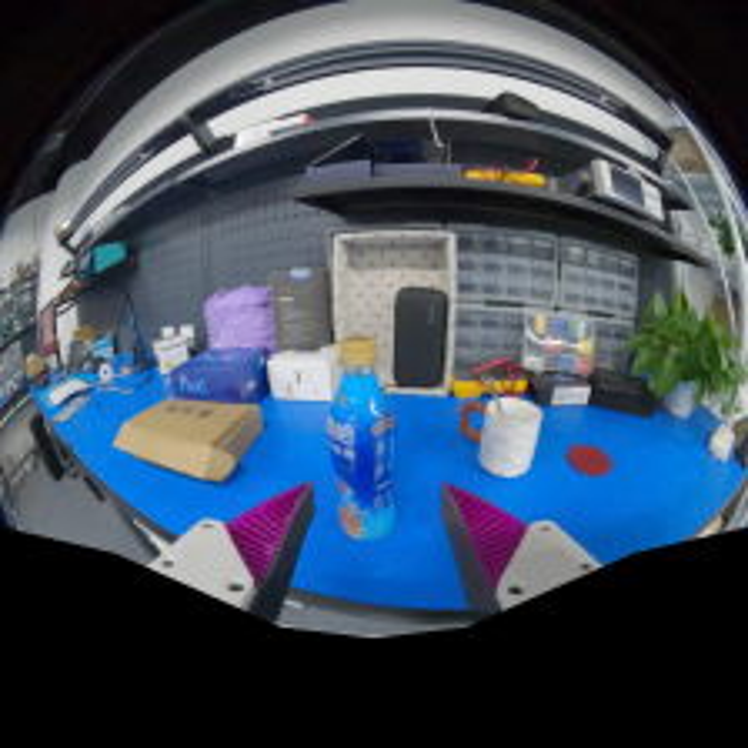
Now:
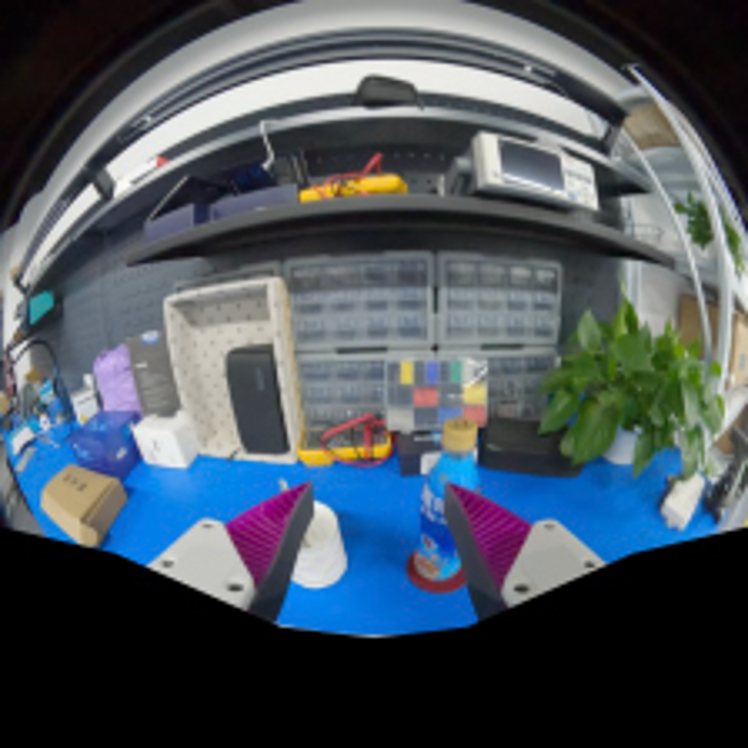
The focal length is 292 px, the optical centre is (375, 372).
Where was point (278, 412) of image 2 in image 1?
[441, 347]
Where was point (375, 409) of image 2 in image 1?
[508, 354]
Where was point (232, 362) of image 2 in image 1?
[402, 298]
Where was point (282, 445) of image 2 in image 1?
[436, 378]
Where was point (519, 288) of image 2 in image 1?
[611, 272]
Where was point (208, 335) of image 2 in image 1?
[367, 278]
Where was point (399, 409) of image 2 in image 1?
[534, 352]
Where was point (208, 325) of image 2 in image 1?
[368, 269]
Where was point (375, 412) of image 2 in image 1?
[510, 356]
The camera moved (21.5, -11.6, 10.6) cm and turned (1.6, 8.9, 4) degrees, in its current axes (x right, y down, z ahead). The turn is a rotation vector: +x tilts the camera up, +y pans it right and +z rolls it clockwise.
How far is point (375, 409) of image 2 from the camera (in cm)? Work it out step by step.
Same point in image 1: (508, 354)
Lens distortion: too large to triangulate
Depth: about 60.0 cm
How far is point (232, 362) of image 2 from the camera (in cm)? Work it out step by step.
Same point in image 1: (402, 298)
Lens distortion: too large to triangulate
Depth: about 47.4 cm
